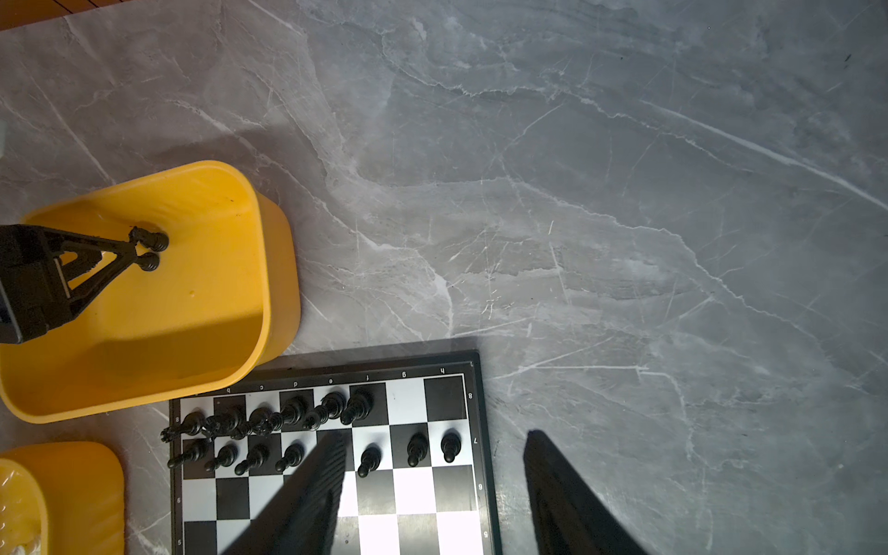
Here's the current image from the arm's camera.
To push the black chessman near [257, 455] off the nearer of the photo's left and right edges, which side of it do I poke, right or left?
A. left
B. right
B.
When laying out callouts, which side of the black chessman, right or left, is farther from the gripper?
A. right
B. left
B.
